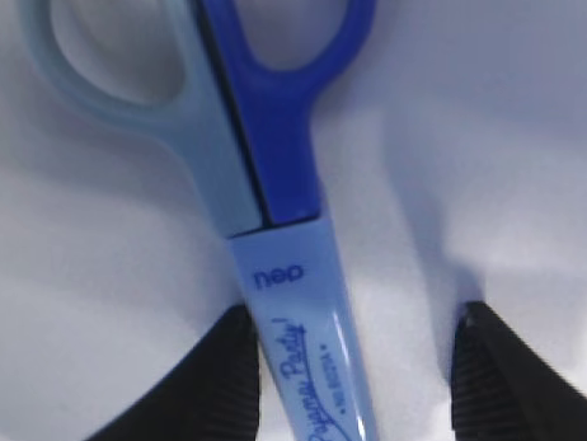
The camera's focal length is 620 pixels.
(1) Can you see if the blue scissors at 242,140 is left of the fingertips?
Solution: yes
